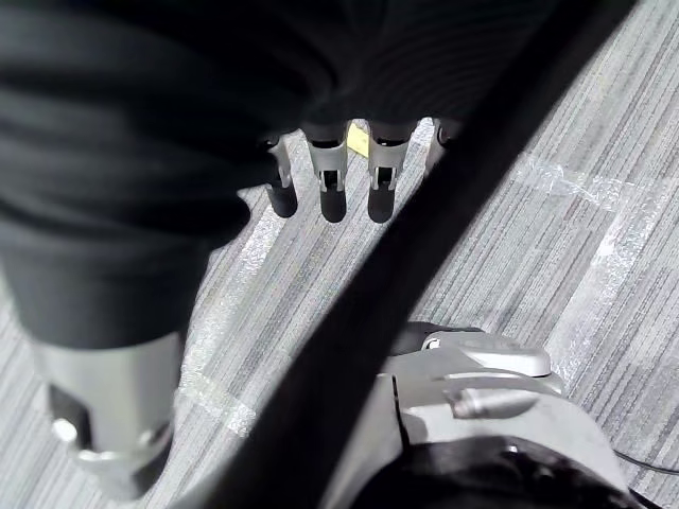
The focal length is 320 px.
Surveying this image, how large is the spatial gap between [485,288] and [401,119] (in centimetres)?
54.7

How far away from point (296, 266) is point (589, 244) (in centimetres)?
51.7

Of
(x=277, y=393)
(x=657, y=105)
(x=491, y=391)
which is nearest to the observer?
(x=277, y=393)

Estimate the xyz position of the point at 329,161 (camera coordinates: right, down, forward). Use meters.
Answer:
(-0.001, -0.054, 0.163)

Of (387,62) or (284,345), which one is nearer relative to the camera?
(387,62)

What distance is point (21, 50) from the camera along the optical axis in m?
0.040

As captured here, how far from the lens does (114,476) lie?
0.074 m

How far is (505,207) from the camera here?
56.5 cm

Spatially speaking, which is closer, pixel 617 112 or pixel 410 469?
pixel 410 469

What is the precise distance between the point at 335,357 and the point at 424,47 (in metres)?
0.072

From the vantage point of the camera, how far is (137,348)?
6.6 centimetres

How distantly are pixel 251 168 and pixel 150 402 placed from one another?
56mm

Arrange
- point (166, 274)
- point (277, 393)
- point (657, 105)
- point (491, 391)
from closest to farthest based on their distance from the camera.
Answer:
point (166, 274), point (277, 393), point (491, 391), point (657, 105)

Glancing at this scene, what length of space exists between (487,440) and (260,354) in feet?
1.891

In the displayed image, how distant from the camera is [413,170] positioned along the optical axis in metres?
0.605

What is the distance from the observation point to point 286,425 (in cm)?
8.4

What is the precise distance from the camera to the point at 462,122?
0.275 feet

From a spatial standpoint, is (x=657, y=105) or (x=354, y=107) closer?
(x=354, y=107)

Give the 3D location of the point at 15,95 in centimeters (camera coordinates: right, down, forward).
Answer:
(-4.3, -2.3, 4.3)

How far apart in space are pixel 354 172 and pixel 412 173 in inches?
4.64

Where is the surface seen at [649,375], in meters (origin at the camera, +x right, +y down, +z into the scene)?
(0.493, 0.169, 0.487)

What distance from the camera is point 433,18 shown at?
57mm

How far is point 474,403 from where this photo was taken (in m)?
0.132
